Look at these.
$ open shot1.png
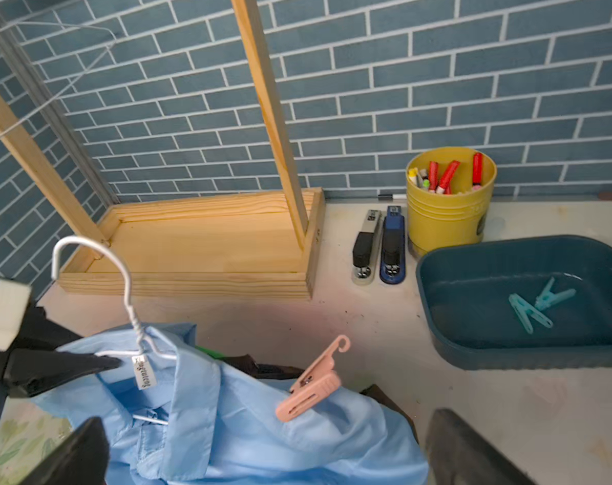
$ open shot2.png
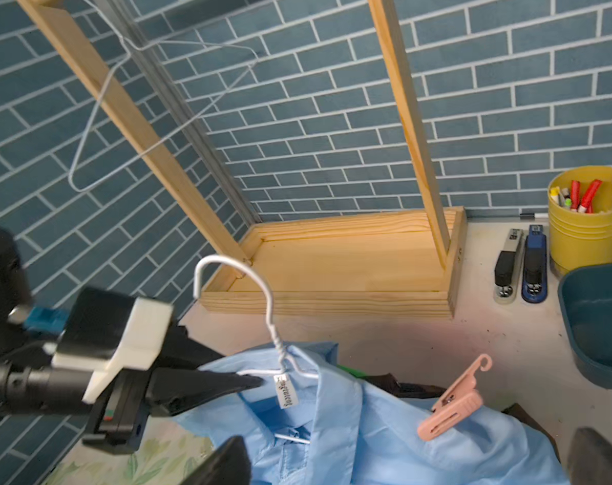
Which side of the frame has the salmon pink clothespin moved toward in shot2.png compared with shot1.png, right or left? right
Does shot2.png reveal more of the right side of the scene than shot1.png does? no
